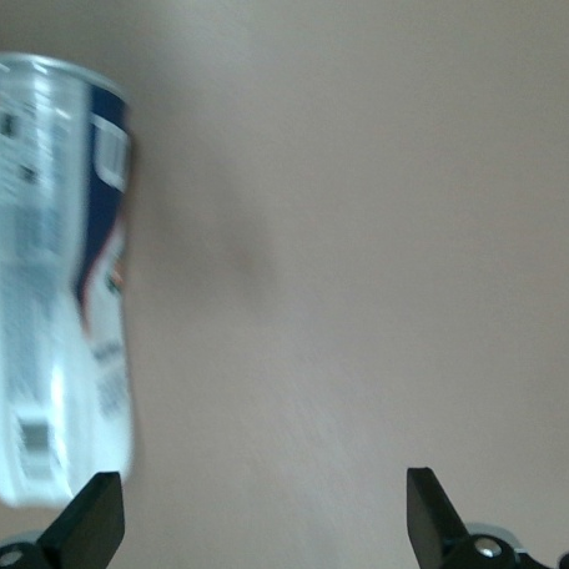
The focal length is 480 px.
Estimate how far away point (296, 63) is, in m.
0.30
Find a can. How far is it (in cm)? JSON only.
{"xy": [49, 146], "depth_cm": 22.0}
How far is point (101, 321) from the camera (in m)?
0.26
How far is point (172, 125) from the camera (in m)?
0.29
